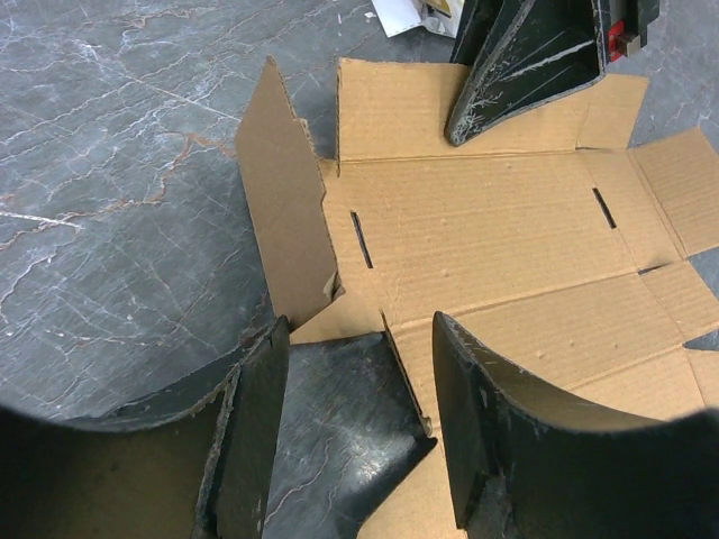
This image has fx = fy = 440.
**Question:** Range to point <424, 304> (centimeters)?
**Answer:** 20.8 cm

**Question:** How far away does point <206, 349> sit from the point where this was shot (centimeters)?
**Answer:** 16.9 cm

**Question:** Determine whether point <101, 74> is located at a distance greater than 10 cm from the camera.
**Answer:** yes

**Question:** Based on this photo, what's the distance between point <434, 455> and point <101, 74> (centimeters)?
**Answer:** 21.9 cm

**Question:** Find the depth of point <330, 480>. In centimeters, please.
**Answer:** 16.8 cm

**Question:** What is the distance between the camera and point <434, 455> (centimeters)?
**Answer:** 17.3 cm

